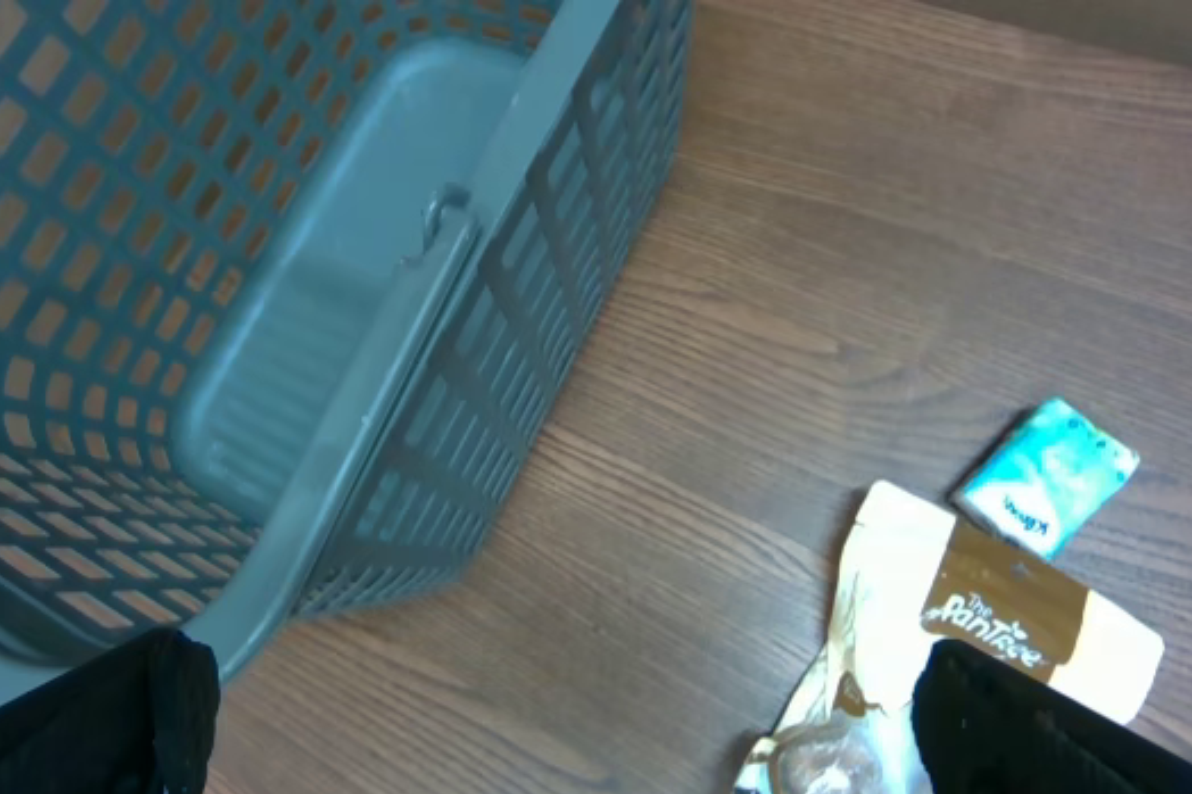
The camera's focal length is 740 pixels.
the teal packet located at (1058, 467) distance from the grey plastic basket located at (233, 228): 50 cm.
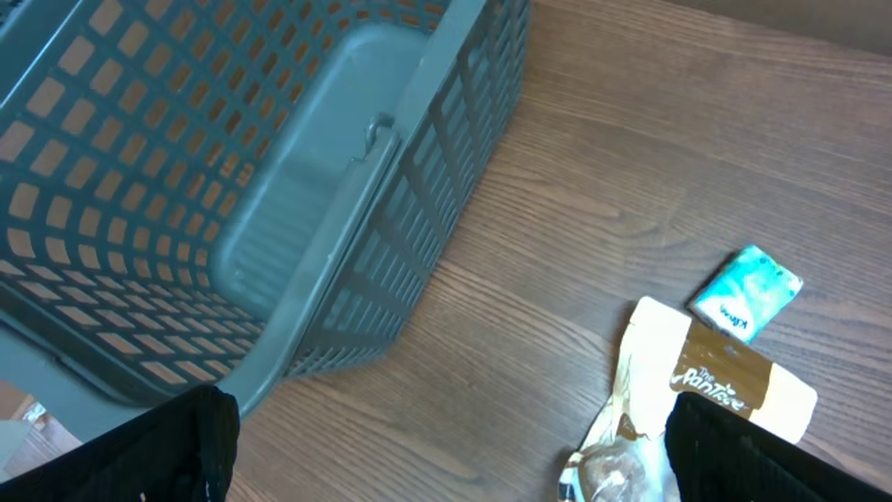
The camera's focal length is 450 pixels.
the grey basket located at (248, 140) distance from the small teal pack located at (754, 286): 50 cm.
